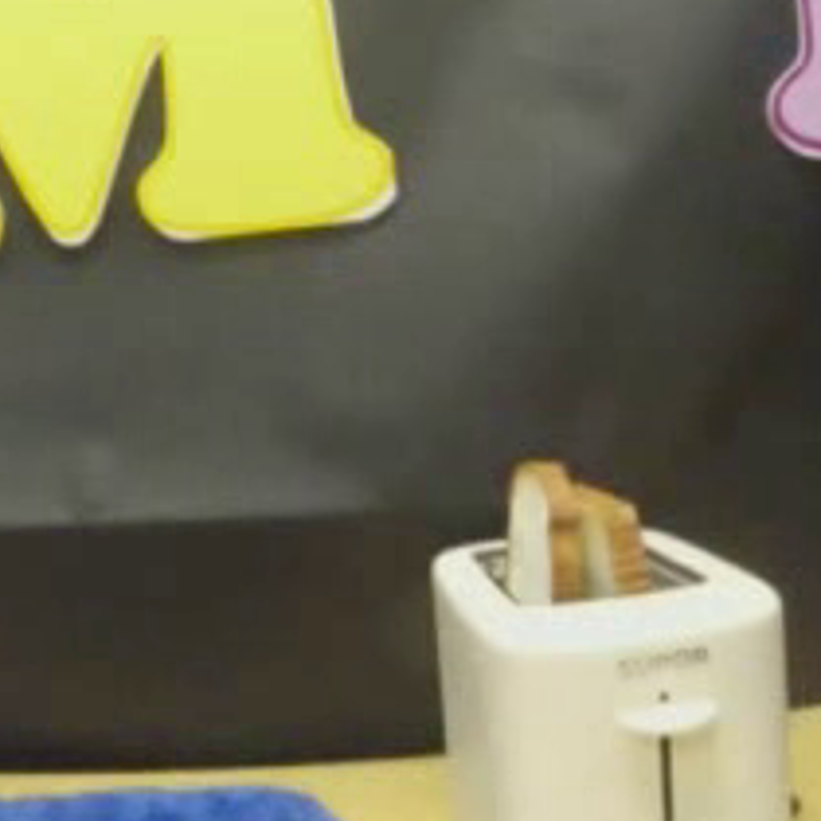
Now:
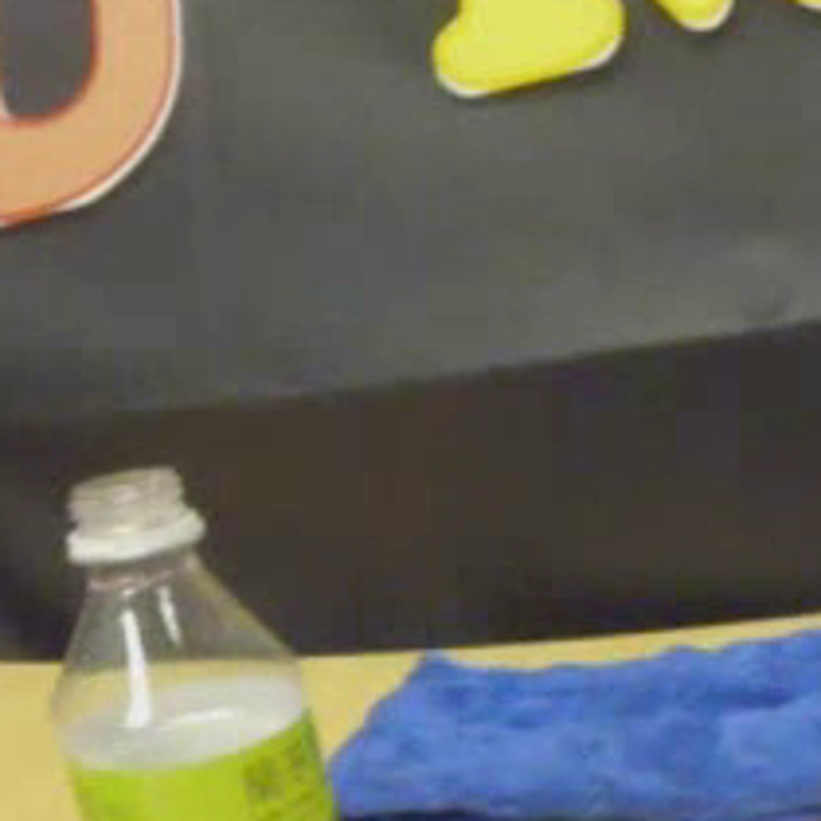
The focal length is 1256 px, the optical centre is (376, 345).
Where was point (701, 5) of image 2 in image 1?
[71, 222]
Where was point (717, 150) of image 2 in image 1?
[70, 356]
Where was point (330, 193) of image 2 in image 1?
out of view
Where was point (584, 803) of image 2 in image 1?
out of view
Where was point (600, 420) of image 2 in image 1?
out of view
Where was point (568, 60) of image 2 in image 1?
out of view
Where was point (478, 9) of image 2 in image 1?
out of view
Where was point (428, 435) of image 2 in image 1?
out of view
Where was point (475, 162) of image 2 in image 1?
out of view
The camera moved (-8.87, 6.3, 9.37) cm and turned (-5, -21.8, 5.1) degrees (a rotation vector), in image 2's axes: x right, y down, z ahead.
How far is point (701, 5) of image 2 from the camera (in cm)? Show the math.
Same point in image 1: (71, 222)
Lens distortion: too large to triangulate
Depth ≈ 63.9 cm
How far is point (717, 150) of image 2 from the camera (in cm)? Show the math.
Same point in image 1: (70, 356)
Lens distortion: too large to triangulate
Depth ≈ 63.7 cm
